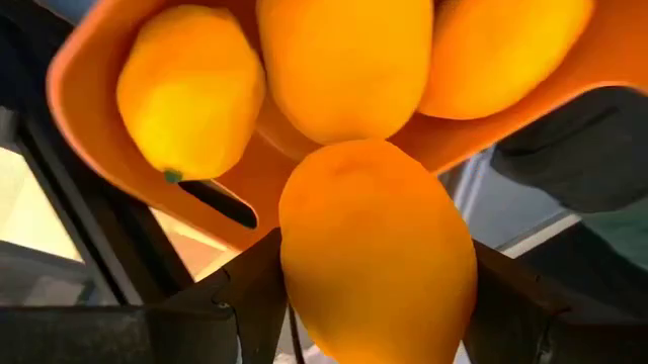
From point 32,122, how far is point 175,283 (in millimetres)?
77

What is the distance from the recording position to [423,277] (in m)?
0.070

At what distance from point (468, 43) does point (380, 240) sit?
0.099 meters

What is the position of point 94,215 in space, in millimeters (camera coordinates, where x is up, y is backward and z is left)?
(-11, -114, 82)

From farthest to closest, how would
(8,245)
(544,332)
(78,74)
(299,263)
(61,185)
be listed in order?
(8,245) > (61,185) > (78,74) > (299,263) > (544,332)

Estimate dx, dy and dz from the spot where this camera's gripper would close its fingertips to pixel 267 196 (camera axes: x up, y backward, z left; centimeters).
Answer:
(1.3, -6.9, 4.2)

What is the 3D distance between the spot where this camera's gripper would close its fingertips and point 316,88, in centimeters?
5.5

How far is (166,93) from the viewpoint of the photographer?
0.099 meters

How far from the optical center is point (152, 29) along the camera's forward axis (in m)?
0.104

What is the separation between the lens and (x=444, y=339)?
0.231 ft

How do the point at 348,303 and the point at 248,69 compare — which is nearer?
the point at 348,303

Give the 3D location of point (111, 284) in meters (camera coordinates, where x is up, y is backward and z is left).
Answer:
(-0.035, -0.115, 0.076)

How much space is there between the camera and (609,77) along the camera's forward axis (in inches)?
5.22

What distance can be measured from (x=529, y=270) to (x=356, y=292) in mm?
38

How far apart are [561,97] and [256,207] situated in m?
0.151

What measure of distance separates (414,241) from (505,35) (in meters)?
0.100

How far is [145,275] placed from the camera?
0.380 feet

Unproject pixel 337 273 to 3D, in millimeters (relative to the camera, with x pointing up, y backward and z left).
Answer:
(-19, -72, -2)

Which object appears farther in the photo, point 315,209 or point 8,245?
point 8,245

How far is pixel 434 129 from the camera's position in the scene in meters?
0.170

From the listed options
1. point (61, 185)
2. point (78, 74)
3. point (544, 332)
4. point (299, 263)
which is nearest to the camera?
point (544, 332)

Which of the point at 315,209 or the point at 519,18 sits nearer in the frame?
the point at 315,209

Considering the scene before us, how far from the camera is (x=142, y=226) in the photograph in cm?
12.3

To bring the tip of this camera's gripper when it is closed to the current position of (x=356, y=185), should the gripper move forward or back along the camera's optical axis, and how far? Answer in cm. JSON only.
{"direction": "back", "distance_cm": 3.3}

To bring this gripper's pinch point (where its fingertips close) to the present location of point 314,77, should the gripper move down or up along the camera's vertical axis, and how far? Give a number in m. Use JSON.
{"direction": "up", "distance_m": 0.056}

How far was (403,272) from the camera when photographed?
0.228ft

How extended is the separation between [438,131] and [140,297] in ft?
0.489
